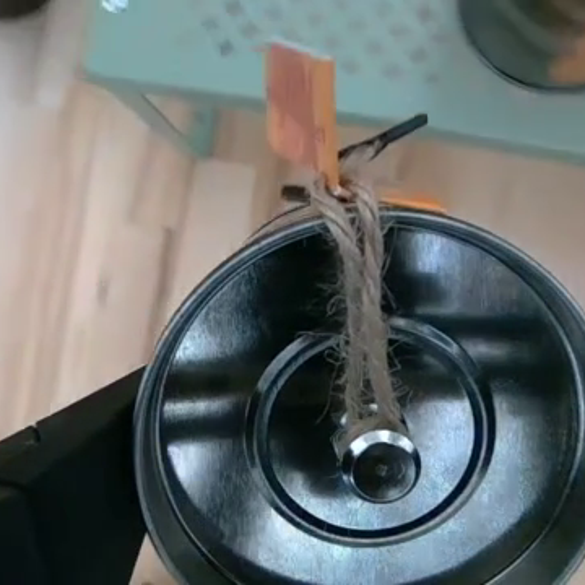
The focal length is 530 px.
(1) What planar move lines the claw up with the black pot at pixel x=257, y=514, no forward motion in cm? Round it.
Solution: 2 centimetres left; 1 centimetre down.
(2) Give me the depth of the black pot at pixel x=257, y=514. I need it in cm. Round it.
Solution: 8 centimetres.
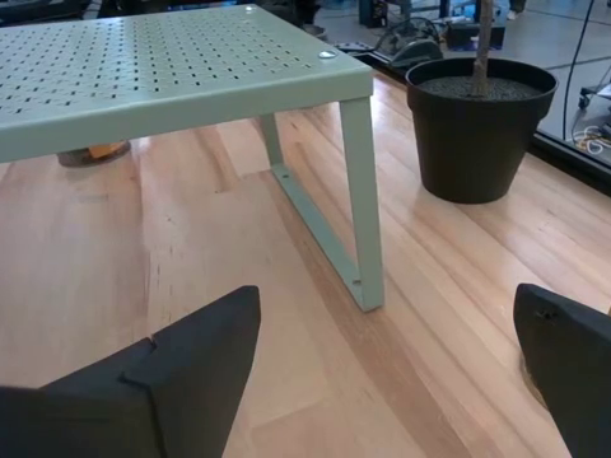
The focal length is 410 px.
(3) What planar move lines the claw up with the black plant pot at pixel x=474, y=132, no forward motion in cm? Round it.
Solution: 8 centimetres right; 2 centimetres up.
(4) Give me the depth of the black plant pot. I need it in cm. Round it.
Solution: 31 centimetres.
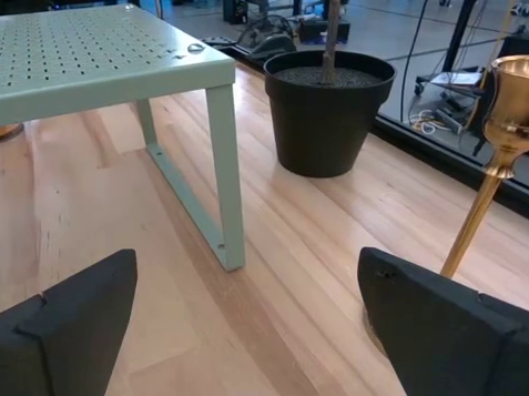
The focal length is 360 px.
(5) What planar move lines the claw up with the black plant pot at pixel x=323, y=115, no forward motion in cm? Round it.
Solution: 8 centimetres right; 2 centimetres up.
(6) Give me the depth of the black plant pot. I need it in cm. Round it.
Solution: 31 centimetres.
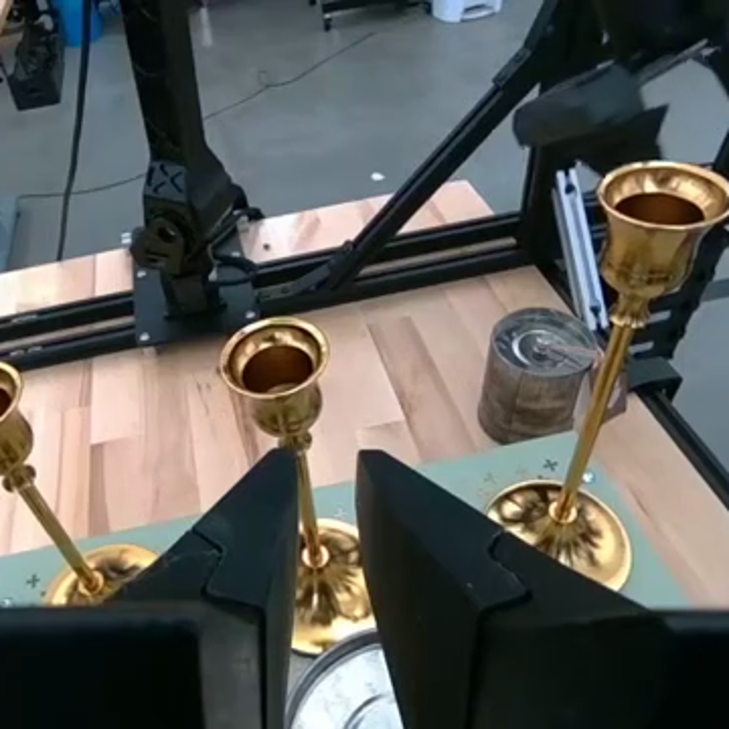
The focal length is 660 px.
(7) What planar move lines the claw up with the gold candle stick holder at pixel x=667, y=201, no forward motion in cm? Round it.
Solution: 10 centimetres right; 4 centimetres up.
(8) Give me the depth of the gold stem at pixel x=19, y=482. I need it in cm. Round it.
Solution: 21 centimetres.
